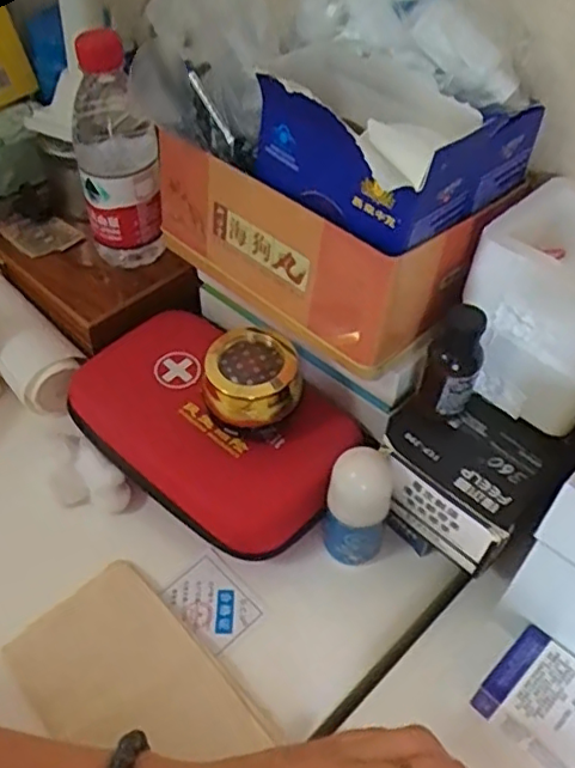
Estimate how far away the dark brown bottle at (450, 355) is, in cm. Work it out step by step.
Opposite edges: (472, 305), (435, 416)
Physical size: about 6.9 cm
Apparent size = sqrt((472 - 435)^2 + (416 - 305)^2) = 117 px
Focal length: about 690 px
Depth = focal length * physical size / apparent size = 690 * 6.9 / 117 = 40.7 cm
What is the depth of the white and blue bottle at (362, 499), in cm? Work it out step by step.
Opposite edges: (366, 446), (350, 565)
Physical size: about 7.5 cm
Apparent size = sqrt((366 - 350)^2 + (565 - 446)^2) = 120 px
Depth = focal length * physical size / apparent size = 690 * 7.5 / 120 = 43.1 cm
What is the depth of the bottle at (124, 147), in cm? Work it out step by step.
Opposite edges: (101, 27), (130, 268)
Physical size: about 18.0 cm
Apparent size = sqrt((130 - 101)^2 + (268 - 27)^2) = 243 px
Depth = focal length * physical size / apparent size = 690 * 18.0 / 243 = 51.1 cm
